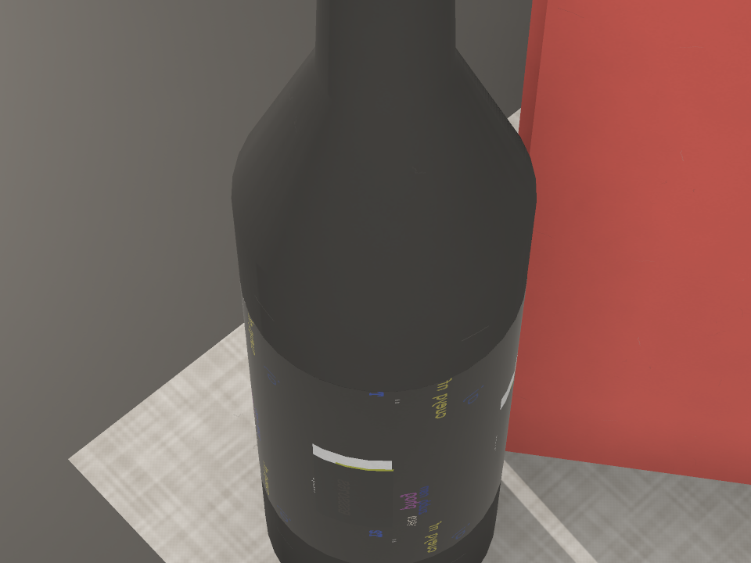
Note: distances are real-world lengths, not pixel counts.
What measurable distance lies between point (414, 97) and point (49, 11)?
0.36 meters

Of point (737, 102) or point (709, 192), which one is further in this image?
point (709, 192)

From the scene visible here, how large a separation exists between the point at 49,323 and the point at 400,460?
0.20 metres

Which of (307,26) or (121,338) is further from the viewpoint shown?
(307,26)

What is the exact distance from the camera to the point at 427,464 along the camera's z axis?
541 millimetres

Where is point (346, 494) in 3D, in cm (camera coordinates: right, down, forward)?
(-0.8, 6.0, 55.6)

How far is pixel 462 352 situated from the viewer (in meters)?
0.50

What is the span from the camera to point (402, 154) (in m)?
0.45

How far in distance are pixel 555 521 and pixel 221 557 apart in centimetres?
10.9

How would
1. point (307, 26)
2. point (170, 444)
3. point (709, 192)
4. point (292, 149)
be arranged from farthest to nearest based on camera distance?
1. point (307, 26)
2. point (170, 444)
3. point (709, 192)
4. point (292, 149)

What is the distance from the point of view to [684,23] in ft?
1.52

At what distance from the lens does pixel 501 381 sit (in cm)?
53.3

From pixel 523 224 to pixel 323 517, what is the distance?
0.443ft

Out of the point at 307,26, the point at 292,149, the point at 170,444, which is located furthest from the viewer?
the point at 307,26

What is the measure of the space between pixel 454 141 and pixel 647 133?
7.2 centimetres

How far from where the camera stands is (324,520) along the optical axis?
576 millimetres

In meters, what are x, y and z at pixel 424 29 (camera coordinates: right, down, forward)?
(0.010, -0.053, 0.418)

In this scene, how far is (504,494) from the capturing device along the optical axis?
65.2 cm

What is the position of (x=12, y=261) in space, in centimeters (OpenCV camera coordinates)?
(-12.9, -0.7, 70.0)

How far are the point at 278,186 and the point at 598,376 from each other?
0.18 m

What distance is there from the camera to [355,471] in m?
0.54

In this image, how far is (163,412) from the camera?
66.8 cm
